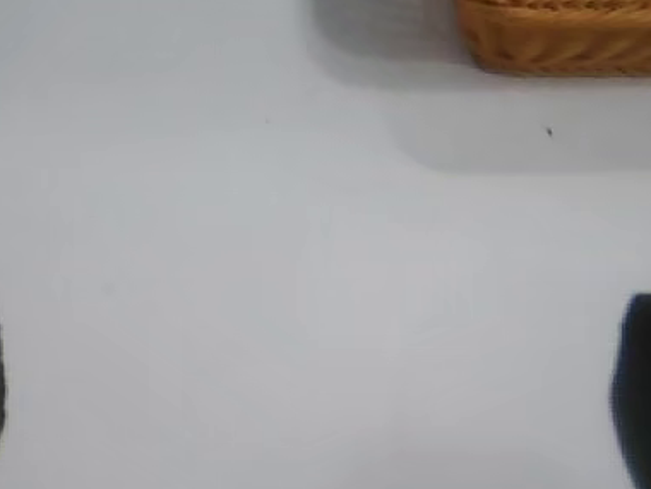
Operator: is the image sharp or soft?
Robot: a bit soft and blurry
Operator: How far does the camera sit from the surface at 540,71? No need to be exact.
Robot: 44 centimeters
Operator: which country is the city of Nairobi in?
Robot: Kenya
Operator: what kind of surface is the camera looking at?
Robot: plain, smooth white or light grey surface
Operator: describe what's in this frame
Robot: A mostly empty pale surface with part of a brown woven item at the top right, a tiny dark speck near it, and dark shapes at the left and right edges.
